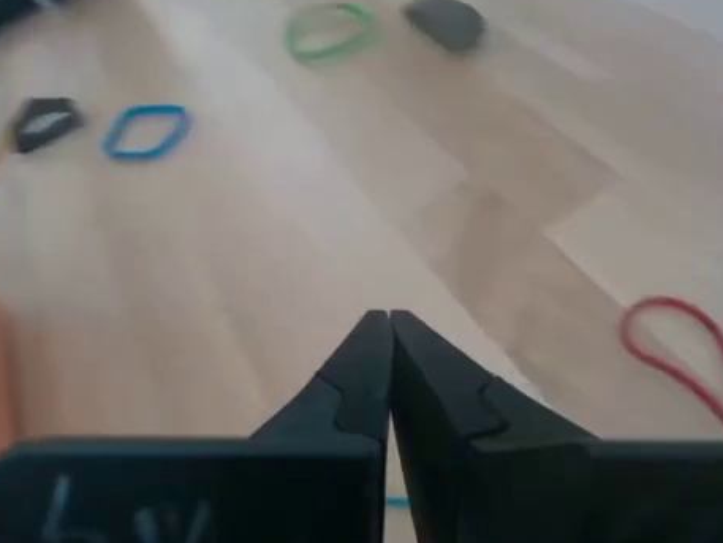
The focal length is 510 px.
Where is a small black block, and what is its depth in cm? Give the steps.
Pixel: (49, 119)
Edges: (13, 136), (74, 102)
Span in pixels = √((74 - 13)² + (136 - 102)²) = 70 px
Physical span ≈ 5.1 cm
Depth = focal length × physical span / span in pixels = 510 × 5.1 / 70 = 37.2 cm
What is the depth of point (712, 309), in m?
0.190
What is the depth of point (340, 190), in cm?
27.7
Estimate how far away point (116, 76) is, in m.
0.420
